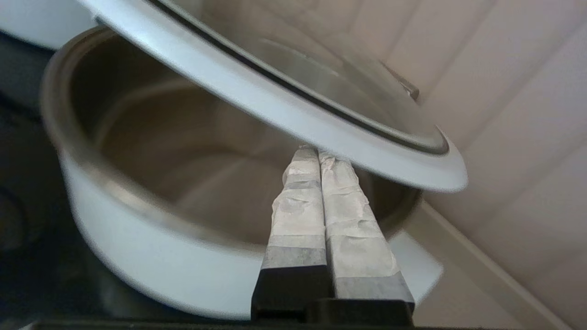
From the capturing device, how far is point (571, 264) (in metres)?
0.313

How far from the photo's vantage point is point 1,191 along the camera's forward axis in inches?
9.41

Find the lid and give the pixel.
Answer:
[256, 99]

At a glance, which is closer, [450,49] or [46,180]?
[46,180]

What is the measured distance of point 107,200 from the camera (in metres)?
0.156

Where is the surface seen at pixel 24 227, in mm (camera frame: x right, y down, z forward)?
(-211, 47, 228)

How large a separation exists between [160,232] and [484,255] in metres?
0.388

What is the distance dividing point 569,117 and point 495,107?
0.064 m

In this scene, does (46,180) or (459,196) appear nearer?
(46,180)

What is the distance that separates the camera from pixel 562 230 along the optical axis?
31.2cm

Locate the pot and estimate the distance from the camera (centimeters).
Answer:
(137, 247), 17.3 centimeters

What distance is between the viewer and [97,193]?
0.157 meters

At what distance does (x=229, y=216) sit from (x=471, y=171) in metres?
0.294

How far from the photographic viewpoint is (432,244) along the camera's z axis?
39.8cm

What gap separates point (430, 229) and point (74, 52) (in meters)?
0.430

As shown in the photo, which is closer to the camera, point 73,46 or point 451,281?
point 73,46

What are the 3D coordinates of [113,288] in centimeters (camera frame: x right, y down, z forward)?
(-13.5, 9.1, 21.6)

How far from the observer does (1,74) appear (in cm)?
33.0

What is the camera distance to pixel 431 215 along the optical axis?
0.401m
